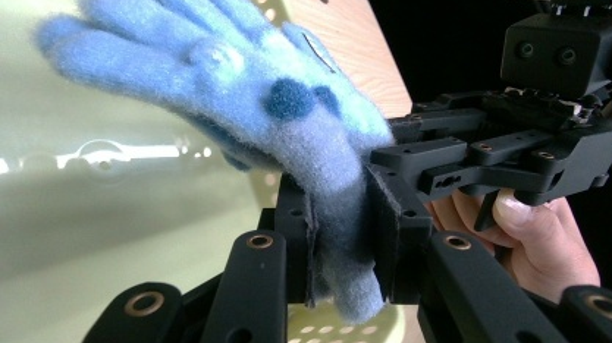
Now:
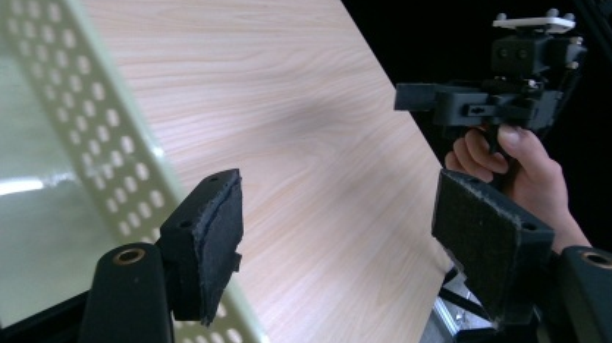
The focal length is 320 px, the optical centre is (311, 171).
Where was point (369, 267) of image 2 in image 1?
hidden
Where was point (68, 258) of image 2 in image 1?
[218, 173]
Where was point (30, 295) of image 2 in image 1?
[198, 190]
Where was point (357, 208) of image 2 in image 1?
hidden
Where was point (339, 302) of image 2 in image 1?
hidden
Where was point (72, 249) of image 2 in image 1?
[221, 168]
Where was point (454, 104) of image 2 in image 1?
moved
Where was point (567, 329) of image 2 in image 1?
on the gripper
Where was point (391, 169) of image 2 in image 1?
hidden
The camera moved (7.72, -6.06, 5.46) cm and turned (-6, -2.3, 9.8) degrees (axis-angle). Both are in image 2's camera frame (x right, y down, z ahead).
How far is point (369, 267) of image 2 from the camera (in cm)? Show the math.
In image 1: hidden, so can't triangulate
Depth ≈ 34.4 cm
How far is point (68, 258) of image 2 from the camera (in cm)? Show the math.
In image 1: (218, 173)
Lens distortion: small
With the camera's turn undone = (218, 173) rotated by (6, 2.3, -9.8) degrees = (230, 154)
Shift in x = 230 - 68 = 162 px
Pixels from centre = 230 - 311 = -81 px
Depth = (focal length * move right - pixels from centre * move ahead) / shift = (320 * 7.72 - (-81) * 5.46) / 162 = (2470.4 - (-442.26)) / 162 = 2912.66 / 162 = 18.0 cm
